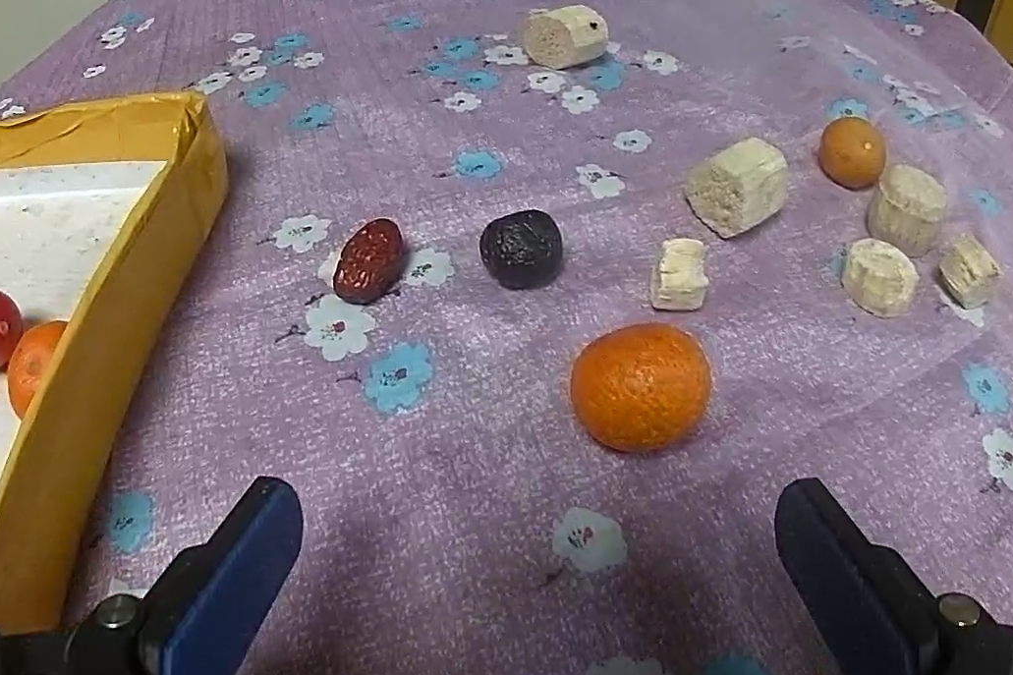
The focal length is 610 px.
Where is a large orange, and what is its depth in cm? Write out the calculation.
Pixel: (643, 384)
Opposite edges: (574, 411), (709, 366)
Size in the image = √((709 − 574)² + (411 − 366)²) = 142 px
Actual size ≈ 3.4 cm
Distance = focal length × actual size / size in the image = 610 × 3.4 / 142 = 14.6 cm
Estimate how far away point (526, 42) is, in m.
0.294
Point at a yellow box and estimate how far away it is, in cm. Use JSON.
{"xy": [152, 225], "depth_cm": 15.6}
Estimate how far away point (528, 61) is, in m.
0.302
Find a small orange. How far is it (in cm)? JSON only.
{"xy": [32, 363], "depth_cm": 12.5}
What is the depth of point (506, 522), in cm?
13.7
